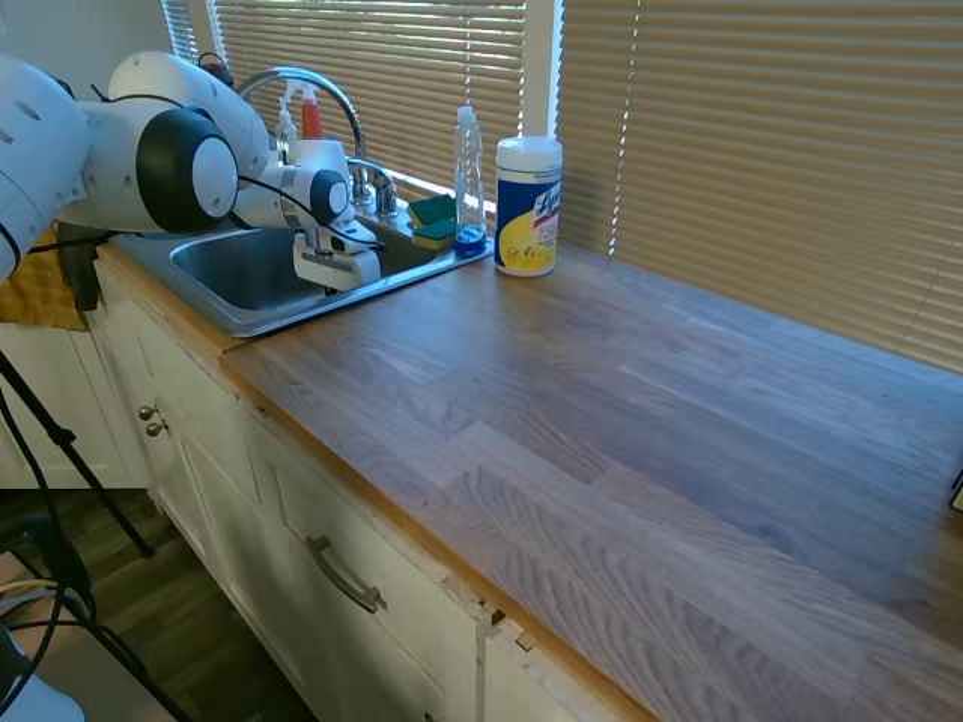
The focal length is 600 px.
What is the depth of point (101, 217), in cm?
51.2
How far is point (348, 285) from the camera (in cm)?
102.5
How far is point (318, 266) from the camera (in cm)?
106.4
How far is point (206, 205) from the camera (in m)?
0.511
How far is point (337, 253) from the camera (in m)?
0.996
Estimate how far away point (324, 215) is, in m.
0.893
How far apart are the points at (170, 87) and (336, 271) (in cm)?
49.2
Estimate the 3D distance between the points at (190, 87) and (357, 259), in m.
0.433
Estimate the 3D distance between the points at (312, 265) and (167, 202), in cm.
58.8
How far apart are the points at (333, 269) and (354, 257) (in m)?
0.078
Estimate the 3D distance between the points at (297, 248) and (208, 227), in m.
0.569
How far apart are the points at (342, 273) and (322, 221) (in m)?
0.138
